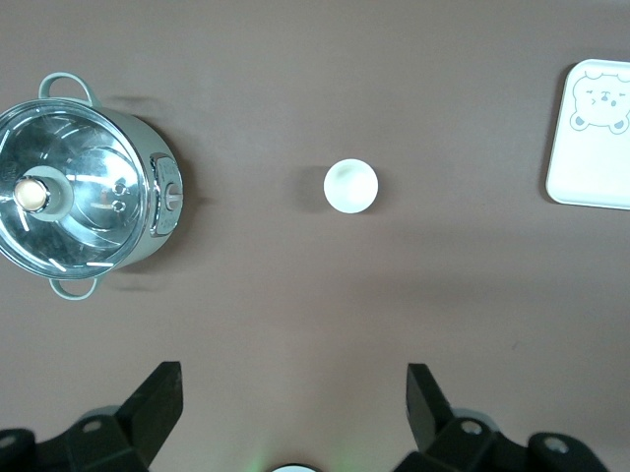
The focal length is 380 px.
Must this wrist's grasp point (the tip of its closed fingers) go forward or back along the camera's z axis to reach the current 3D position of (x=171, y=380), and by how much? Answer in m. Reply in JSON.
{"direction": "back", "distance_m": 0.025}

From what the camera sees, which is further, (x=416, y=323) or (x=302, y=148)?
(x=416, y=323)

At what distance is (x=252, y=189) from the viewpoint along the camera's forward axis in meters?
0.63

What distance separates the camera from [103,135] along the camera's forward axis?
0.52 meters

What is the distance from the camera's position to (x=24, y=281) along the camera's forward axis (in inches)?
26.35

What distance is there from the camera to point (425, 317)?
26.08 inches

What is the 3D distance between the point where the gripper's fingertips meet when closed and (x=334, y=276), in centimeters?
49.2

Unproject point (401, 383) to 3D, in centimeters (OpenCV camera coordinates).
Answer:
(14.9, 25.9, 68.4)

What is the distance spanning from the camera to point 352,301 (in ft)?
2.17

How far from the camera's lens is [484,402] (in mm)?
687

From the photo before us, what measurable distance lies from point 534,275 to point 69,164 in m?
0.76

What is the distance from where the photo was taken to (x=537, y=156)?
2.014 ft

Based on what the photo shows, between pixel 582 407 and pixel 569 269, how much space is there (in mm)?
260

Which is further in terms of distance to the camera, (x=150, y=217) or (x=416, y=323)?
(x=416, y=323)

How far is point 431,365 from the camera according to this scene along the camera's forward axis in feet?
2.22

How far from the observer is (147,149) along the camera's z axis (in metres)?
0.52

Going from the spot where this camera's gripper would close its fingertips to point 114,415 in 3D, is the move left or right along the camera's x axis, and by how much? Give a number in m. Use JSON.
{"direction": "left", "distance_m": 0.052}

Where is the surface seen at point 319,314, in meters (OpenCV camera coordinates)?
(0.002, 0.129, 0.666)

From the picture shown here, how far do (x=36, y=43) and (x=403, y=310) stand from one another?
73.9cm

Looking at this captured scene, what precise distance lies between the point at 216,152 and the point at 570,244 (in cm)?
61.0

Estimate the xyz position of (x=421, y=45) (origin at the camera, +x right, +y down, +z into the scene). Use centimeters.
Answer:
(16.2, -30.3, 59.1)

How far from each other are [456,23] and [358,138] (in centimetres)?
22.8

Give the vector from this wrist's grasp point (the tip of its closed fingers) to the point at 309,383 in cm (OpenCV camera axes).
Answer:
(-0.5, 19.6, 52.4)

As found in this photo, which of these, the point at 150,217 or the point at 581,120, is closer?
the point at 150,217

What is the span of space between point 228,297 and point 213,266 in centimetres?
6.0
